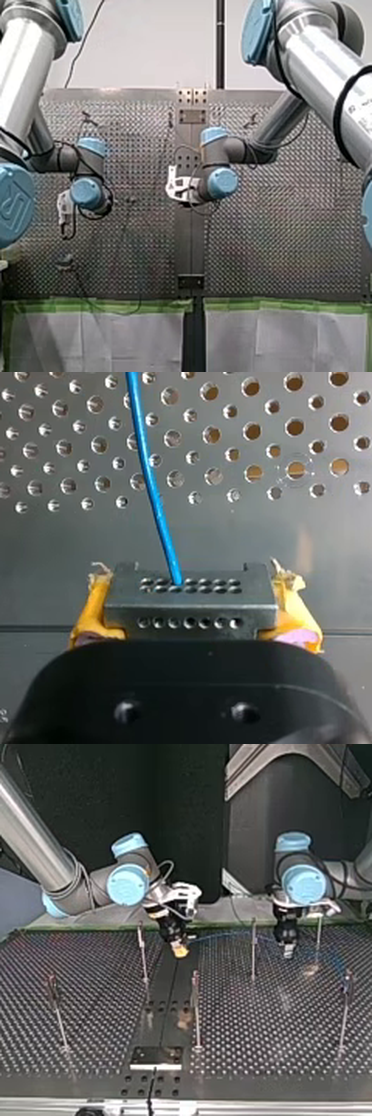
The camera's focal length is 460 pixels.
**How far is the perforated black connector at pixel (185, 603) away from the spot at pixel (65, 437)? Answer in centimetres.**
About 17 cm

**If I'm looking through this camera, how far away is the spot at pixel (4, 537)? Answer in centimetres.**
About 27 cm

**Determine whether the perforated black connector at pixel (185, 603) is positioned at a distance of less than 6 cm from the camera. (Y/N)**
N

